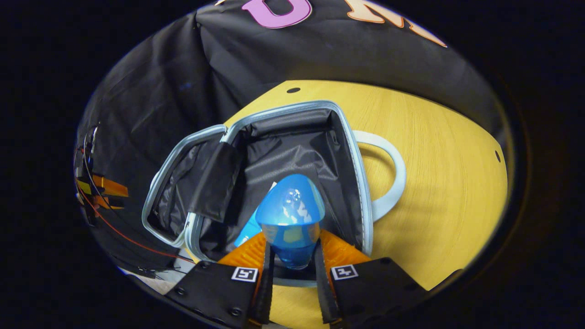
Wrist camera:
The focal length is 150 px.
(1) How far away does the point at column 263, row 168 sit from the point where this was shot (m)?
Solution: 0.276m from the camera.
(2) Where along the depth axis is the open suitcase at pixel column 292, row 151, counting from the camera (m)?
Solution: It's about 0.279m away.
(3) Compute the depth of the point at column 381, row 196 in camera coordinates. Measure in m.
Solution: I'd estimate 0.204m.
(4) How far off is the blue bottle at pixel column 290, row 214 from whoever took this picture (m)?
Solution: Its depth is about 0.076m.
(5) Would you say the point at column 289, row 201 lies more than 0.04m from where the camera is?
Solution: yes
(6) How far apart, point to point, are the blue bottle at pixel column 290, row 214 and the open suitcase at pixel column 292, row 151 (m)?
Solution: About 0.214m.
